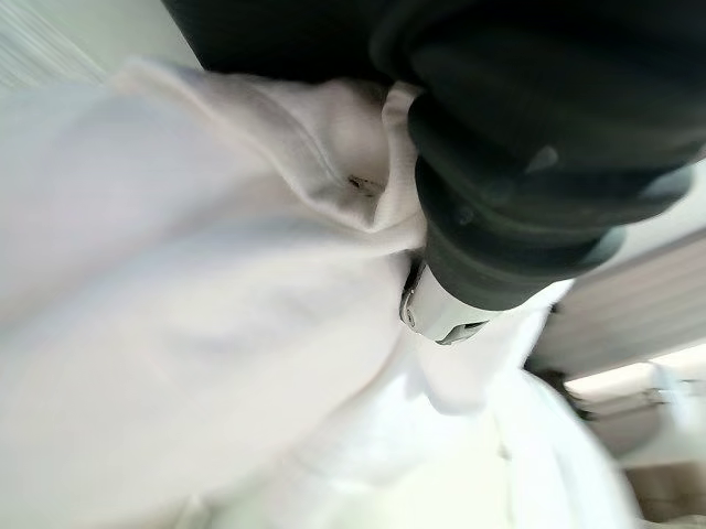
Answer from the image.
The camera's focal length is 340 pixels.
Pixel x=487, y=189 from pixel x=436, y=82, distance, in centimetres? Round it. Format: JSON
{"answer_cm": 2}

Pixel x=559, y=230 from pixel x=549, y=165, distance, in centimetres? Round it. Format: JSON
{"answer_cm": 2}

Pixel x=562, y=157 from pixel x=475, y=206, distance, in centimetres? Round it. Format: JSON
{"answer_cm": 2}

